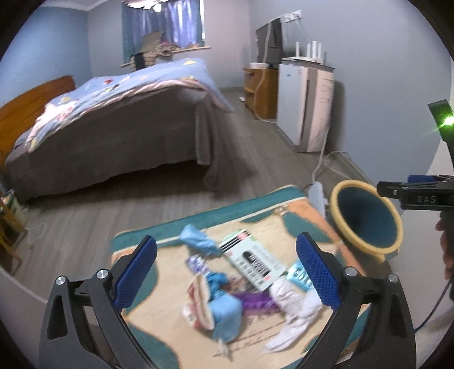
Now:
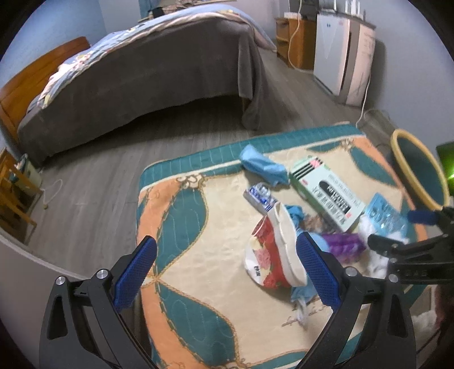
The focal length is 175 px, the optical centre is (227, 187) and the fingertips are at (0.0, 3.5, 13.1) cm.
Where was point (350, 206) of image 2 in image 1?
[270, 270]
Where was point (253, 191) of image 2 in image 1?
[190, 261]
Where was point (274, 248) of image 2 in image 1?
[195, 304]
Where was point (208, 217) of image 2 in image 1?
[159, 278]
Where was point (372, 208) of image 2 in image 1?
[297, 268]
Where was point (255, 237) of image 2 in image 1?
[188, 295]
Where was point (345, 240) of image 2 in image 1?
[259, 298]
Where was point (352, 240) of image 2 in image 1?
[266, 298]
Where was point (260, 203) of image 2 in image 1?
[195, 270]
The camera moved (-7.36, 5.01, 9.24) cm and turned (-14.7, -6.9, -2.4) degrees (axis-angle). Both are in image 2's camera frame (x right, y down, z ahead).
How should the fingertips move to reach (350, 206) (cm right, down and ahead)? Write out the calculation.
Same point in image 1: (270, 270)
Lens distortion: too large to triangulate
Estimated depth ≈ 21.2 cm
Right of the camera ≈ 18.2 cm
Down from the camera ≈ 2.9 cm
From the fingertips = (right, down, depth) − fingertips = (18.2, 2.9, 21.2) − (0.0, 3.5, 13.1) = (18.2, -0.6, 8.1) cm
Between the fingers? no
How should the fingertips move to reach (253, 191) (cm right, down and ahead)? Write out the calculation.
Same point in image 1: (190, 261)
Lens distortion: too large to triangulate
Estimated depth ≈ 25.7 cm
Right of the camera = (x − centre x) × depth / focal length = (253 − 227) × 25.7 / 175 = 3.8 cm
Down from the camera = (y − centre y) × depth / focal length = (191 − 187) × 25.7 / 175 = 0.6 cm
From the fingertips = (right, down, depth) − fingertips = (3.8, 0.6, 25.7) − (0.0, 3.5, 13.1) = (3.8, -2.9, 12.6) cm
Between the fingers? no
